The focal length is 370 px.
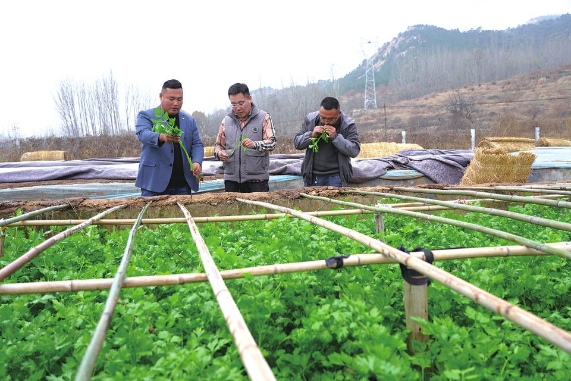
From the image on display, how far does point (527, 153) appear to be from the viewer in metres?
6.39

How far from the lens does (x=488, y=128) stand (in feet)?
112

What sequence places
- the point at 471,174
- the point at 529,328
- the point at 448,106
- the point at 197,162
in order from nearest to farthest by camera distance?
the point at 529,328 → the point at 197,162 → the point at 471,174 → the point at 448,106

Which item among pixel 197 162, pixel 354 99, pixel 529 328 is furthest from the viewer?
pixel 354 99

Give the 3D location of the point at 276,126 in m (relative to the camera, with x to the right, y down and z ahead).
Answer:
(-1.02, -7.04, 41.06)

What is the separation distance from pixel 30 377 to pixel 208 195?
3.15 meters

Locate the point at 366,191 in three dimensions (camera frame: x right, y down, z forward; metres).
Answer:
(0.94, 0.02, 4.34)

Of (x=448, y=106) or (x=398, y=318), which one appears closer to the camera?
(x=398, y=318)

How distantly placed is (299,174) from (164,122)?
341cm

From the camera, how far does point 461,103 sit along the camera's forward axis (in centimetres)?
3734

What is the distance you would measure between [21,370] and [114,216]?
109 inches

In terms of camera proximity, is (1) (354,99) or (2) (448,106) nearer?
(2) (448,106)

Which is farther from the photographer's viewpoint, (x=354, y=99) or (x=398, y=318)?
(x=354, y=99)

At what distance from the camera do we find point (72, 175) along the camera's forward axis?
23.7ft

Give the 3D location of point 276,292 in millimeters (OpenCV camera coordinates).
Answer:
(-42, 461, 1695)

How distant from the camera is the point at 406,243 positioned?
8.91ft

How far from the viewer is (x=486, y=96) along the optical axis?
149 feet

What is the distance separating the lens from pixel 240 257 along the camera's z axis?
87.4 inches

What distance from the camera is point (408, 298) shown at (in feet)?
4.99

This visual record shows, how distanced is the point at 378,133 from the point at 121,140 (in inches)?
788

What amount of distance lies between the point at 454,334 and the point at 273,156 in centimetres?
835

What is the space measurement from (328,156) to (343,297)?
375cm

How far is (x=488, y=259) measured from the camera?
223 centimetres
